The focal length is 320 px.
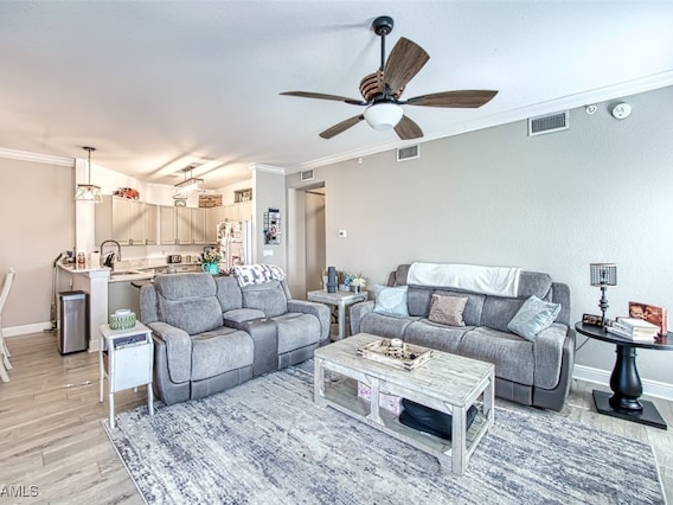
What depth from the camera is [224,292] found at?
11.7ft

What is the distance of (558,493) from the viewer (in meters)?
1.71

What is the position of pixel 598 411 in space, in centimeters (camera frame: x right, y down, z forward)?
(208, 126, 252)

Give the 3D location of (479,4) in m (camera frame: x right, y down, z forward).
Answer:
(0.84, -1.46, 1.86)

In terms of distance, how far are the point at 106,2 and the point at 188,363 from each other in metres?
2.48

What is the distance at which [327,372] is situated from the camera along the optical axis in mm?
3211

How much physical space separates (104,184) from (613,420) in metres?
7.38

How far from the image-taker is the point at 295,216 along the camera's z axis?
6.04m

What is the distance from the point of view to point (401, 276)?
4152mm

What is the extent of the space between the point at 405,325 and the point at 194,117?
3163mm

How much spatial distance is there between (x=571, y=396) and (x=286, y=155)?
462cm

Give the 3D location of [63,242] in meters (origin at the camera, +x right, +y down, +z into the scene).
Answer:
(-4.35, -0.16, 5.02)

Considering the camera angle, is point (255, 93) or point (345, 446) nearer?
point (345, 446)

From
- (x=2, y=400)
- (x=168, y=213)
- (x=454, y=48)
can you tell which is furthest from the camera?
(x=168, y=213)

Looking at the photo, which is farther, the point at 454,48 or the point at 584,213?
the point at 584,213

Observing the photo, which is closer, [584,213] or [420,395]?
[420,395]

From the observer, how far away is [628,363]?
2.48 metres

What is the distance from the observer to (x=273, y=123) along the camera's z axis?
12.1 feet

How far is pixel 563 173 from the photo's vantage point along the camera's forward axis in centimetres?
318

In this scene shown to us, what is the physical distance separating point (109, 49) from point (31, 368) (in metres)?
3.42

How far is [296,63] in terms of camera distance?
2429 millimetres

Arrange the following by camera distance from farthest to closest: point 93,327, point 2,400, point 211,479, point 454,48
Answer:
1. point 93,327
2. point 2,400
3. point 454,48
4. point 211,479

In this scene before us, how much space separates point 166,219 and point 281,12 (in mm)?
5950
